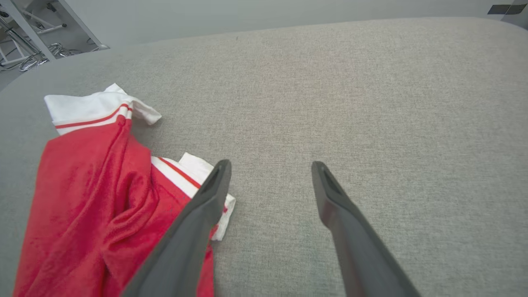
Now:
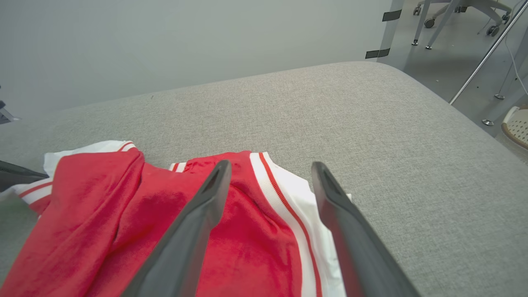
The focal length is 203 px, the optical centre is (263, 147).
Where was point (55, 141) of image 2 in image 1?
[152, 75]
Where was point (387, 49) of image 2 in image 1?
[522, 5]
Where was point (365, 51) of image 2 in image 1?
[491, 5]
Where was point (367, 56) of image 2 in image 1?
[492, 10]
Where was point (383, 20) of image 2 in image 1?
out of view
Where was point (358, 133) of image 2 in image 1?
[481, 116]
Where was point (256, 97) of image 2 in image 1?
[356, 51]
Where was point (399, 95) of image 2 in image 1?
out of view
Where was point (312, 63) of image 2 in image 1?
[416, 11]
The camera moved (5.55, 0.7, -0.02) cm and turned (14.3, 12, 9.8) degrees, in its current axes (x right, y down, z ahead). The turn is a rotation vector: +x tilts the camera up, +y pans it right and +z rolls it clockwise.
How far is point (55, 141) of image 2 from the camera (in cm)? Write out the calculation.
In image 1: (152, 75)
Lens distortion: too large to triangulate
Depth by eye ≈ 27.8 cm
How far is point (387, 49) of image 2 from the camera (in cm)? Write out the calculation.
In image 1: (522, 5)
Lens distortion: too large to triangulate
Depth by eye ≈ 55.4 cm
